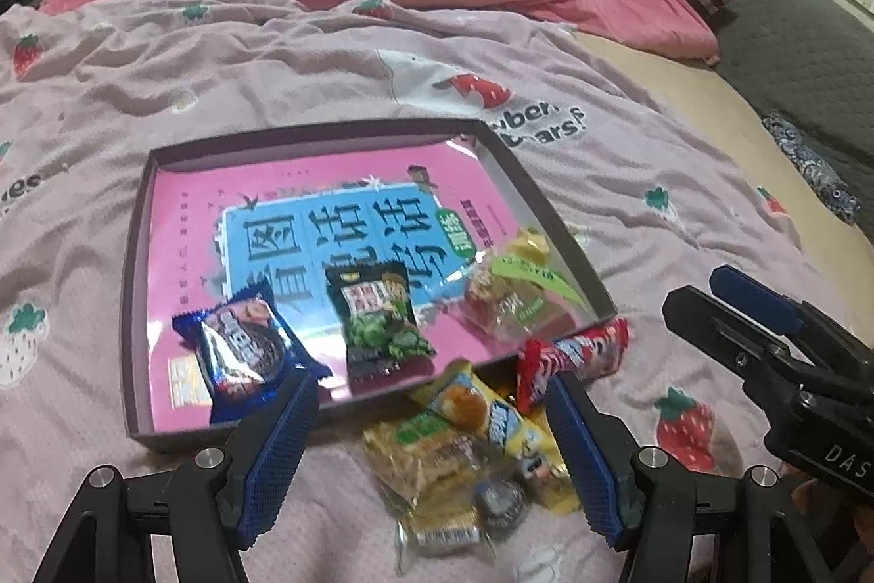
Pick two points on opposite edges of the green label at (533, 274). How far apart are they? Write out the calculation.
Actual span ~ 5.9 cm
Opposite edges: (492, 260), (576, 290)
Apparent span = sqrt((576 - 492)**2 + (290 - 260)**2) = 89 px
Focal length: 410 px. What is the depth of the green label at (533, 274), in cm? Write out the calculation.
Distance = focal length * actual span / apparent span = 410 * 5.9 / 89 = 27.2 cm
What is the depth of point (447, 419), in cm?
20.1
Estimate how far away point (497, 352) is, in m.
0.254
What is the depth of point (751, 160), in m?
0.631
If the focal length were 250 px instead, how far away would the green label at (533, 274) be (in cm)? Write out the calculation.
Distance = focal length * actual span / apparent span = 250 * 5.9 / 89 = 16.6 cm
